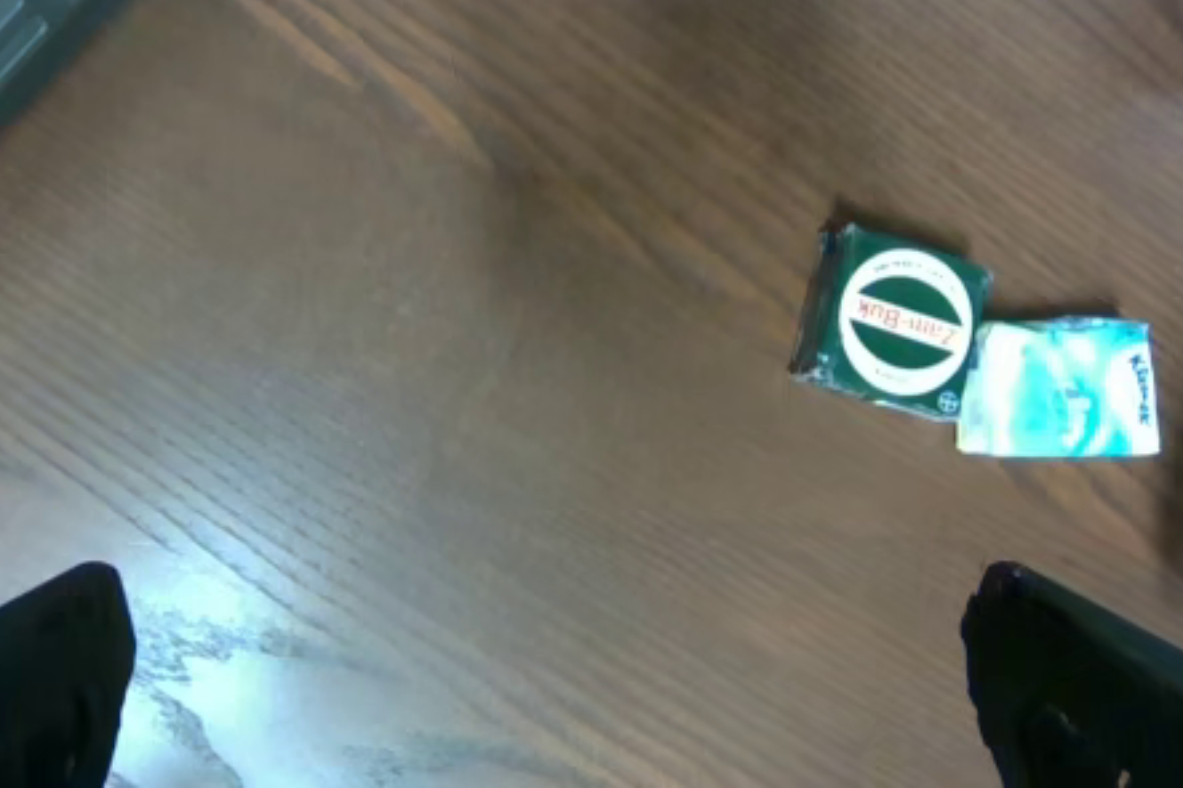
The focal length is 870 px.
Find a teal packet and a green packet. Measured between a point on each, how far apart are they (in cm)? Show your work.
Teal packet: pixel (1058, 396), depth ≈ 33.3 cm
Green packet: pixel (893, 308), depth ≈ 33.1 cm
Difference across the image ≈ 7.4 cm
Depth difference = 33.3 − 33.1 = 0.2 cm
Total distance = √(difference across the image² + depth difference²) = √(7.4² + 0.2²) = 7.4 cm
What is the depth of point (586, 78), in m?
0.35
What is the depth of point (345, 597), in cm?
32.0
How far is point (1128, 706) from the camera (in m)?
0.07
